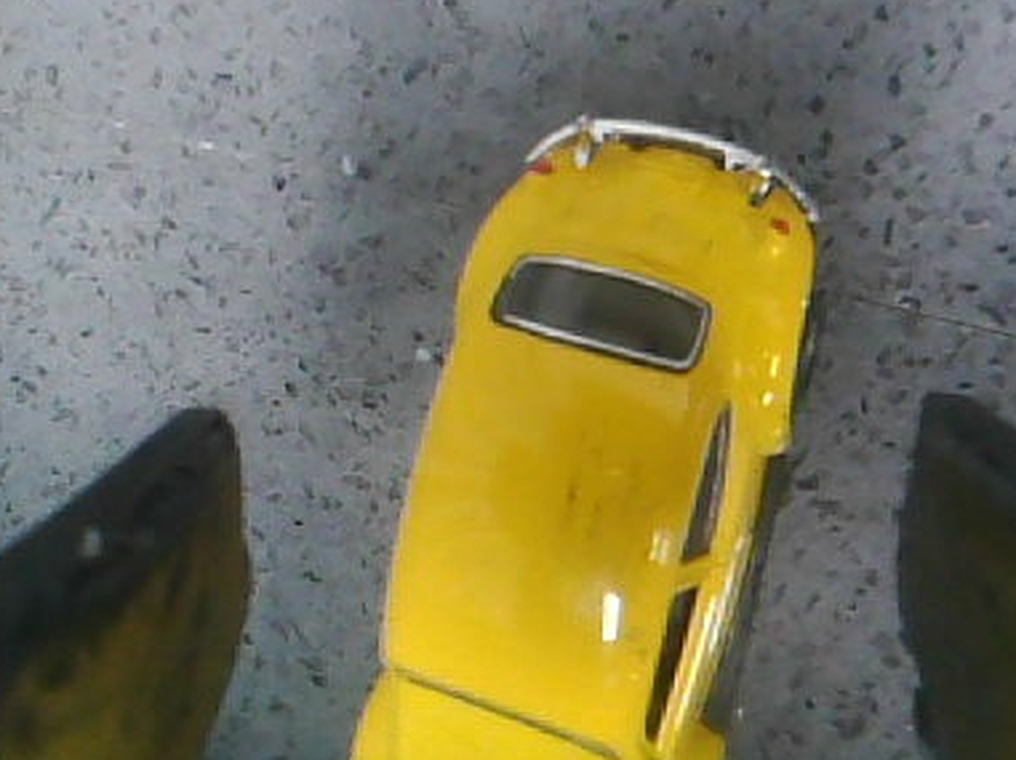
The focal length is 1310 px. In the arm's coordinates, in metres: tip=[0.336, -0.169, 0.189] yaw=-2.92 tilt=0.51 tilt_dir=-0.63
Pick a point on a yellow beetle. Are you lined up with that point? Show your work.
Yellow beetle: pixel (598, 481)
Where the gripper would land: (661, 482)
Error right in the picture ≈ -0.007 m
Error up in the picture ≈ 0.000 m
Picture right, in the arm's axes = (cos(yaw), sin(yaw)) = (cos(-2.92), sin(-2.92)) = (-0.976, -0.220)
Picture up, in the arm's axes = (-sin(yaw), cos(yaw)) = (0.220, -0.976)
Move = error right × picture right + error up × picture up = -0.007 × (-0.976, -0.220) + 0.000 × (0.220, -0.976) = (0.007, 0.002) m
Goal = tip + move = (0.336, -0.169) + (0.007, 0.002) = (0.343, -0.167) m
Distance to move = √(0.007² + 0.002²) = 0.007 m
Lined up (within 0.02 m)? 0.007 < 0.02, so yes
